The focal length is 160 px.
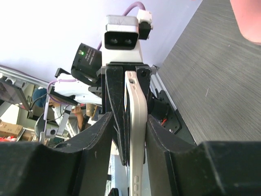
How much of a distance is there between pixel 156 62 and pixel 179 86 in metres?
0.280

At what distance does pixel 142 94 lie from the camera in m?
0.124

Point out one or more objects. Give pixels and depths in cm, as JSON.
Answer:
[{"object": "case", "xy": [138, 118], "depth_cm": 11.5}]

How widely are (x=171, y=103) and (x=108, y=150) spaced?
0.437 metres

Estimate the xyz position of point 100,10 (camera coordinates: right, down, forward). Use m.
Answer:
(-0.118, -0.335, 0.609)

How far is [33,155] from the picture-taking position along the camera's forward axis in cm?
3.4

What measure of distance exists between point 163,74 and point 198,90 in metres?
0.234

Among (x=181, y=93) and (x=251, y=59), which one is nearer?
(x=251, y=59)

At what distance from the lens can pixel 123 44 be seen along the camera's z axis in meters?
0.211

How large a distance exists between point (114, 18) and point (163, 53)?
59.4 cm

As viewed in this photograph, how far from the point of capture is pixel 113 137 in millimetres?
229

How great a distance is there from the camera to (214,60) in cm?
41.7

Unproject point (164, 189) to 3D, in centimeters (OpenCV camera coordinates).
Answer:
(1.5, 4.1, 7.1)

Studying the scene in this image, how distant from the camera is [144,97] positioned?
122mm

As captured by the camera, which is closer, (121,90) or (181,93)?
(121,90)

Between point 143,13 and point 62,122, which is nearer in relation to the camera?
point 143,13

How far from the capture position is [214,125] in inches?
13.80

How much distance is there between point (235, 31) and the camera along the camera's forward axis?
1.261ft
